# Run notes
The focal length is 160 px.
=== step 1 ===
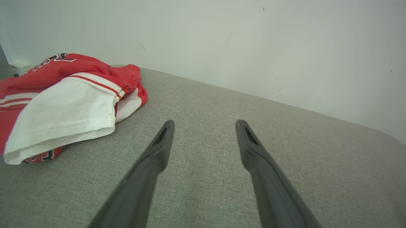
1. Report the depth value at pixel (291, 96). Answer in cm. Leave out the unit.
60.5
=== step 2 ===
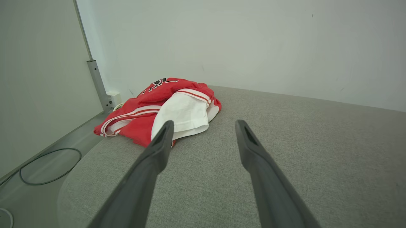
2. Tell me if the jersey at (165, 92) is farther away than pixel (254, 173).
yes
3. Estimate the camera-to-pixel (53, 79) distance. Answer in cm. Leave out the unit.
59.8
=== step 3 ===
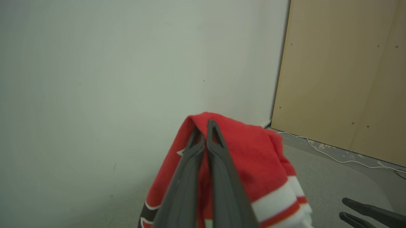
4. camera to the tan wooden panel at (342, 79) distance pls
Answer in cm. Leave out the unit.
84.7
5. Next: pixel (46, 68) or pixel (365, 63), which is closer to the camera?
pixel (46, 68)
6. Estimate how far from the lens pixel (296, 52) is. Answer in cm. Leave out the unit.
95.6
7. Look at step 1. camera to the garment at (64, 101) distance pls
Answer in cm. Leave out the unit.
17.1
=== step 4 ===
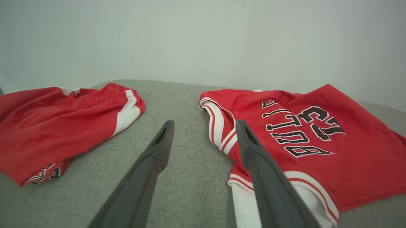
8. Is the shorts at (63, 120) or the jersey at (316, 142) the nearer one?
shorts
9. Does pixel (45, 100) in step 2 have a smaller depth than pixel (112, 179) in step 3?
no
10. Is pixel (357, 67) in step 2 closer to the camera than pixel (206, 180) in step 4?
no
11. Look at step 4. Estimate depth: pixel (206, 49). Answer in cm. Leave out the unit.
55.4
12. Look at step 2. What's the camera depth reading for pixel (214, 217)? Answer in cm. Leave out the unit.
18.0
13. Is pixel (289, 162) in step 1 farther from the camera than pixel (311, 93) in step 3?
no
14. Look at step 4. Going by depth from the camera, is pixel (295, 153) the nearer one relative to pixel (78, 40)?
yes
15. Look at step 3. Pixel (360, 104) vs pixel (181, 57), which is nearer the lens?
pixel (181, 57)
